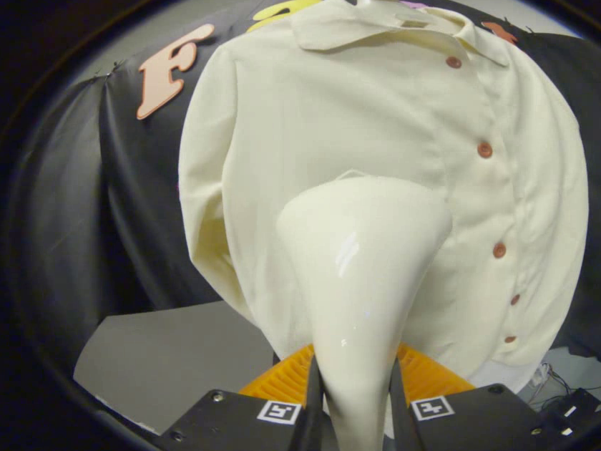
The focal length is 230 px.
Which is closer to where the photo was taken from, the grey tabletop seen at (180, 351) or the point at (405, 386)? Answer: the point at (405, 386)
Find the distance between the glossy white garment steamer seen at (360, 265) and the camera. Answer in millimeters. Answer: about 99 mm
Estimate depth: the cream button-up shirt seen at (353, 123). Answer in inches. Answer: about 5.5 in
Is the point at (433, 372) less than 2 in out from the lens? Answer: no
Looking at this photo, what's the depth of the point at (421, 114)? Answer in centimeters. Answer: about 13.1 cm
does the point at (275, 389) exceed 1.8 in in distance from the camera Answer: yes
